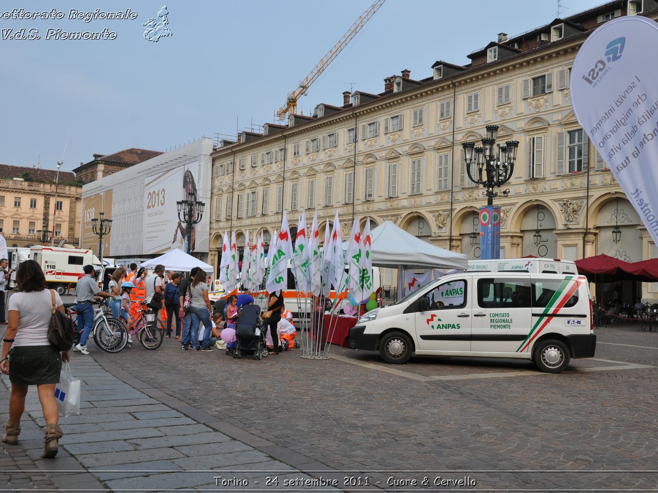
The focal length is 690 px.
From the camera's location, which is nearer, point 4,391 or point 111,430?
point 111,430

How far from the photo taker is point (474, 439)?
6.83 m

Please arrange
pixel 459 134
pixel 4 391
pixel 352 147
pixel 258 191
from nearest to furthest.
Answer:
pixel 4 391, pixel 459 134, pixel 352 147, pixel 258 191

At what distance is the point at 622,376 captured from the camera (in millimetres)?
12112

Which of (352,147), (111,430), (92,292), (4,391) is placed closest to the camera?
(111,430)

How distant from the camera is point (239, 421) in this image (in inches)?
291

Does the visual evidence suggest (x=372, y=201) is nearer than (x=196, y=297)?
No

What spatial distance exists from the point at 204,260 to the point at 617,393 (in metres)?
54.4

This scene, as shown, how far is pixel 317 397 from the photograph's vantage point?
915 centimetres

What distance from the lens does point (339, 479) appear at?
17.4ft

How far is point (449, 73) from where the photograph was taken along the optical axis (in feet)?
130

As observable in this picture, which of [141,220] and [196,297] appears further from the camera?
[141,220]

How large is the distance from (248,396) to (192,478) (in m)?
3.86

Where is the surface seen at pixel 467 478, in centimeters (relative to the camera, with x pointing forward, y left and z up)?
(546, -111, -185)

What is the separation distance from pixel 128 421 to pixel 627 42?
5816 mm

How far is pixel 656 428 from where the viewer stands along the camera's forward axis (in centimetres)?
764

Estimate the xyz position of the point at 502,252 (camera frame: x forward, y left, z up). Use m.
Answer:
(34.42, -8.77, -0.28)

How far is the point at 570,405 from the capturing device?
903 cm

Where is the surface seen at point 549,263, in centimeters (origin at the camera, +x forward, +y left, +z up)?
(1514, -490, -38)

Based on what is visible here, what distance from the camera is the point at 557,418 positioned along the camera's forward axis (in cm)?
811

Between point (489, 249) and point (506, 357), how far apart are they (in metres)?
9.28

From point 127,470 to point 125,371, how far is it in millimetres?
5988

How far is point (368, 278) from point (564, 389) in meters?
5.68
